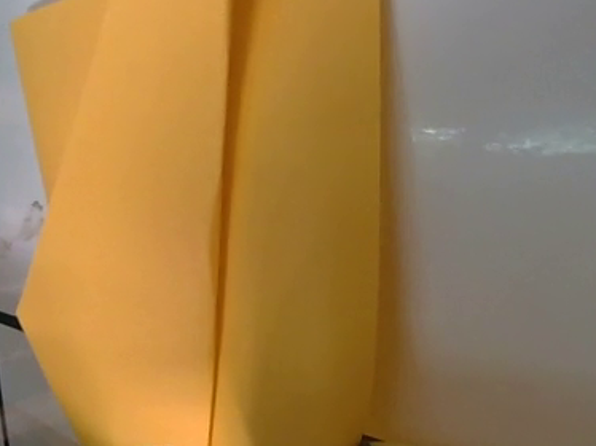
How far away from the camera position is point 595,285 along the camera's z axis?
76 millimetres

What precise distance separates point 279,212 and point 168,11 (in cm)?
3.5

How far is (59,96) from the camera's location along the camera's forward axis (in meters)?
0.137

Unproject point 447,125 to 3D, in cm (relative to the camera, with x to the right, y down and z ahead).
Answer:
(1.9, -1.3, 8.4)

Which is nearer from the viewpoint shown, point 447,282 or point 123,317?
point 447,282

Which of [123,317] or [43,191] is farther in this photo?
[43,191]

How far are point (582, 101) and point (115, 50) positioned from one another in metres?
0.070

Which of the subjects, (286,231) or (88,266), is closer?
(286,231)

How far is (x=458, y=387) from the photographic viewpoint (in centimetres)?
8.9

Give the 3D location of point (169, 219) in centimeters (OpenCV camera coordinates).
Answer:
(-2.1, -0.1, 10.4)

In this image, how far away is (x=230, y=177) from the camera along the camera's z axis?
9.7 cm

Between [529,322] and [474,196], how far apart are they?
1.7cm

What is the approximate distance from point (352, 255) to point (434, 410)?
0.026 meters

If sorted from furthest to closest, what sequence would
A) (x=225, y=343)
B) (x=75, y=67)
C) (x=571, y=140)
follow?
(x=75, y=67)
(x=225, y=343)
(x=571, y=140)

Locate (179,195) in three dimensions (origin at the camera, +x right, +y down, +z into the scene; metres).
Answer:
(-0.019, -0.004, 0.102)

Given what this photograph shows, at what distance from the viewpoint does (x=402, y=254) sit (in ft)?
0.298

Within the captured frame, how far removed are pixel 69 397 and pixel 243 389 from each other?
0.049 metres

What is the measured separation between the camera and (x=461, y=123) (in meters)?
0.083

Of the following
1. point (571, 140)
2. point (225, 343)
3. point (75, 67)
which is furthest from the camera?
point (75, 67)

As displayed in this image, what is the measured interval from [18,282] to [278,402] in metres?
0.102

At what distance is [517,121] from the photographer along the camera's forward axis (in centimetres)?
7.8

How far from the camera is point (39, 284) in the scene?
0.125 m

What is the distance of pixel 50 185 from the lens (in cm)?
14.7
